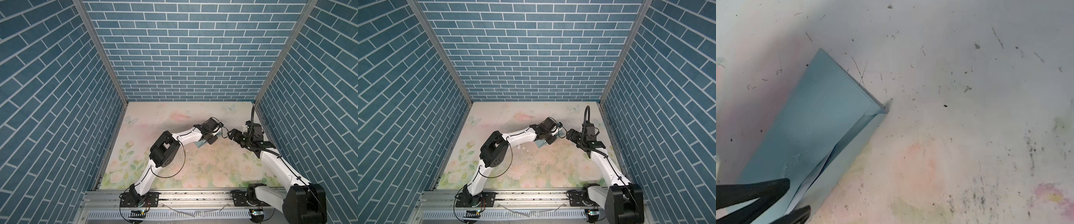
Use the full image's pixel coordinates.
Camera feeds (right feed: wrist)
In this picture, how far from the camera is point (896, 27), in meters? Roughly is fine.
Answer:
About 0.25 meters from the camera.
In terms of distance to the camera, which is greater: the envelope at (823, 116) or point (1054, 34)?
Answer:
I'd go with the envelope at (823, 116).
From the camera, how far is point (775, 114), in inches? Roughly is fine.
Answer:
Depth: 12 inches.
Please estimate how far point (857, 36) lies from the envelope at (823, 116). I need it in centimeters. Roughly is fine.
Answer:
About 8 centimeters, straight-line.
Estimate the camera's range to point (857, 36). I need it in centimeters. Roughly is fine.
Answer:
Around 27 centimeters.
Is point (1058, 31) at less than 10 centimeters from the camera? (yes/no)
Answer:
no
